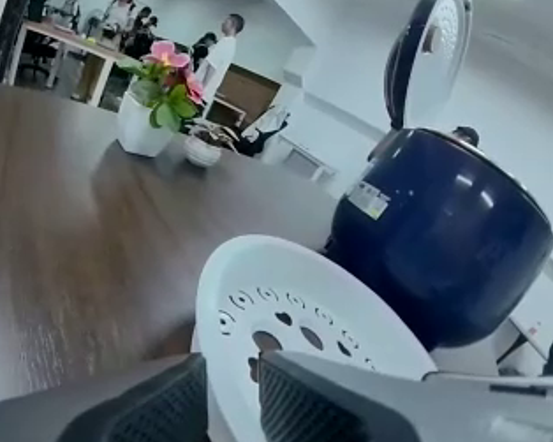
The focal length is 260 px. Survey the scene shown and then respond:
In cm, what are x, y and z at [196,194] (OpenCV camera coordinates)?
(-10.5, -3.5, 33.6)

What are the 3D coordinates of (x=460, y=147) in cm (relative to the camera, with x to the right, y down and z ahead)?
(20.3, -7.9, 26.6)

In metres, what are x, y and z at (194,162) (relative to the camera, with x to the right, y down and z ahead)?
(-0.132, -0.096, 0.413)

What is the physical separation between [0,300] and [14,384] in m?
0.050

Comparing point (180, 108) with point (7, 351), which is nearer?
point (7, 351)

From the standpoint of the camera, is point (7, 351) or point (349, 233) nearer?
point (7, 351)

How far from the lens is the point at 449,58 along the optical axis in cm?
40.6

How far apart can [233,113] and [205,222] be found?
451.6 cm

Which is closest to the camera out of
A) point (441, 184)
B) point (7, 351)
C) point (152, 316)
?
point (7, 351)

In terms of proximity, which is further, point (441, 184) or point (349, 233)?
point (349, 233)

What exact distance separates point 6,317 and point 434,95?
2.050ft

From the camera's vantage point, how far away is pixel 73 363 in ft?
0.318

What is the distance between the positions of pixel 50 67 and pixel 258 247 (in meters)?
4.139

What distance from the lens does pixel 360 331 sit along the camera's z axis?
0.200 meters

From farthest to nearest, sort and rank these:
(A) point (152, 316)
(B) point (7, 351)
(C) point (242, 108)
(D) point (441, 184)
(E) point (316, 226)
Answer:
(C) point (242, 108) → (E) point (316, 226) → (D) point (441, 184) → (A) point (152, 316) → (B) point (7, 351)

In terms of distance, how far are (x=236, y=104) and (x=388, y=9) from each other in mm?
2702

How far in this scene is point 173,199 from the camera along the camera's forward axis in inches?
11.45

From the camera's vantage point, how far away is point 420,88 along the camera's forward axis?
15.41 inches

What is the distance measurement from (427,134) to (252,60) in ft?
15.046

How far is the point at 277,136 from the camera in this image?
3577 mm

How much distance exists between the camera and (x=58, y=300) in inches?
4.61

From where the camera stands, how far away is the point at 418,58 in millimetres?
310

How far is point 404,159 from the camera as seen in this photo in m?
0.298
